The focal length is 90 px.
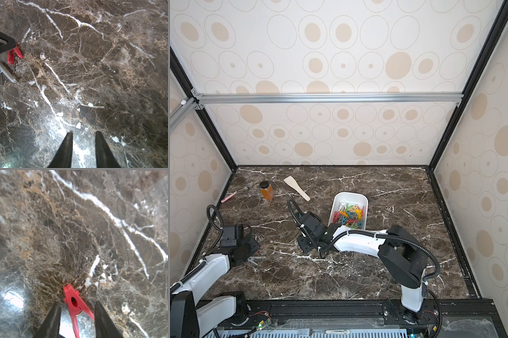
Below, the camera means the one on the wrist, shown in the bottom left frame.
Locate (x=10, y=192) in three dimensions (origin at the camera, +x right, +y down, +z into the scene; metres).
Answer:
(-0.071, -0.055, 0.085)

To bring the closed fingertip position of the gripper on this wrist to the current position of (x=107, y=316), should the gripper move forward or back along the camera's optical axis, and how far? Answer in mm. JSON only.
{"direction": "back", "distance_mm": 19}

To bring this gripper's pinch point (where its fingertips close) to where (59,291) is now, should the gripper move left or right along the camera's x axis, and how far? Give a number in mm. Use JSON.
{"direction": "left", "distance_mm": 21}

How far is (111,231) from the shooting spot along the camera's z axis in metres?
0.13

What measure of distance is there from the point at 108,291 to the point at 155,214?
0.13m

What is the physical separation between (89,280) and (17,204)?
108 mm

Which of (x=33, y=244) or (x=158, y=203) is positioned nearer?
(x=33, y=244)

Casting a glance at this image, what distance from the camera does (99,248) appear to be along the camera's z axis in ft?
0.39

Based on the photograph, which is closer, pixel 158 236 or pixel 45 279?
pixel 45 279

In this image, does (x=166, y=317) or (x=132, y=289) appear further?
(x=166, y=317)

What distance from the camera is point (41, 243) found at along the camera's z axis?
95mm

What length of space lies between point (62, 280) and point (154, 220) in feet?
0.53

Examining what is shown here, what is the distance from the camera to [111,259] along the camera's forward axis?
0.13 metres

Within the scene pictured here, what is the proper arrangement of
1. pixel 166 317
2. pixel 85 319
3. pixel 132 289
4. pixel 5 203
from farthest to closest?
pixel 166 317
pixel 132 289
pixel 85 319
pixel 5 203

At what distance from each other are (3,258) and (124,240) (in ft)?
0.47

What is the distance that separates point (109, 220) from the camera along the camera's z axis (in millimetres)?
125

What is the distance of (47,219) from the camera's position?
0.10 m

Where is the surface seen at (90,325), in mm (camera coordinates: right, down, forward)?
(7, 81, 115)

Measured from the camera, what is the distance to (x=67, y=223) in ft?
0.34

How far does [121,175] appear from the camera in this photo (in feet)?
0.43

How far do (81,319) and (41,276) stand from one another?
6.7cm

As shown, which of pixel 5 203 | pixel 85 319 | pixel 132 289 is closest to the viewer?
pixel 5 203

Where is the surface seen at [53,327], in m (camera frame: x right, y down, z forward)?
(-0.022, 0.049, 0.066)

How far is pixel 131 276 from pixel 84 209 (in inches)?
4.18

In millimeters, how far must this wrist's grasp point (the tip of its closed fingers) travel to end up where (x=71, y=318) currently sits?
16

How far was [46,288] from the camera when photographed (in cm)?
9.7

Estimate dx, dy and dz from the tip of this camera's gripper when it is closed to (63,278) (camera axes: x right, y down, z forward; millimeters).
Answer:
(-16, -24, 9)
